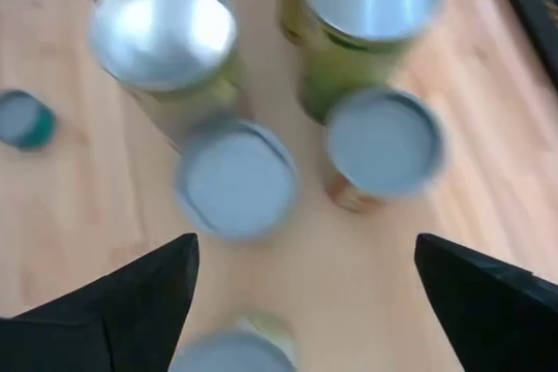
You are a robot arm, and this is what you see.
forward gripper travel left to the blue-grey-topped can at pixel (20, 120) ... 28.8 cm.
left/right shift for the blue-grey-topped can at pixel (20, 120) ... Left: 31.0 cm.
